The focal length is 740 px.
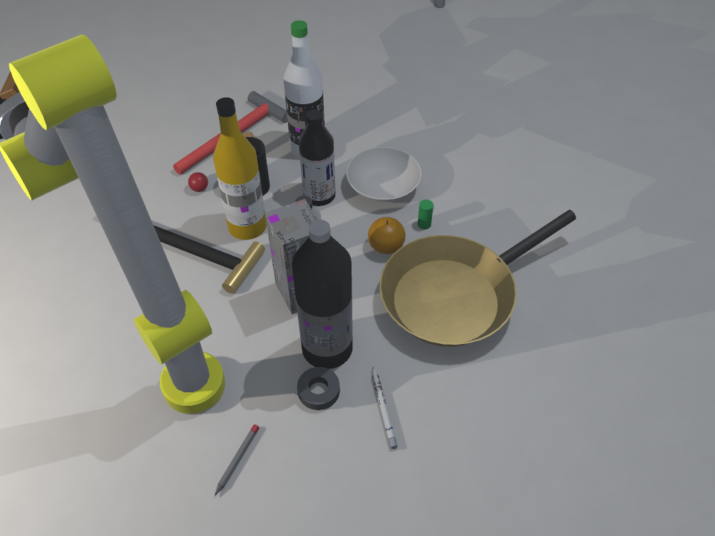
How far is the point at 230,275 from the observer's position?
4.379 ft

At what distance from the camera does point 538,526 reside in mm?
1075

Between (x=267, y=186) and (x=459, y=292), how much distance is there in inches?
17.76

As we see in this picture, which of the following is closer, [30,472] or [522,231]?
[30,472]

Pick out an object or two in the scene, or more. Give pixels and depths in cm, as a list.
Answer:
- bottle (317, 160): 137.6 cm
- hammer (217, 256): 136.3 cm

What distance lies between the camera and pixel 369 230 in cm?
136.9

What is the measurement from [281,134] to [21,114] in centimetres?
70.1

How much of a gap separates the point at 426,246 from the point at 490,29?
0.77 meters

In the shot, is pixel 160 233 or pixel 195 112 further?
pixel 195 112

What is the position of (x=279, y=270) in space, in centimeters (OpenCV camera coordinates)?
(-13.4, 0.4, 126.5)

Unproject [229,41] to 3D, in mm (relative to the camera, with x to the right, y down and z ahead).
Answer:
(-318, -561, 1819)

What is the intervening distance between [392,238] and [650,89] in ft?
2.60

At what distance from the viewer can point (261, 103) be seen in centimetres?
163.7

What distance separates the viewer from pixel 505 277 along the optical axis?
1318mm

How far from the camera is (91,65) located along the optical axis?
2.615ft

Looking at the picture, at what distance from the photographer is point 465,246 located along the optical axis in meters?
1.36

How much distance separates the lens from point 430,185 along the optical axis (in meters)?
1.51

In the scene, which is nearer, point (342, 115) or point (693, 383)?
point (693, 383)
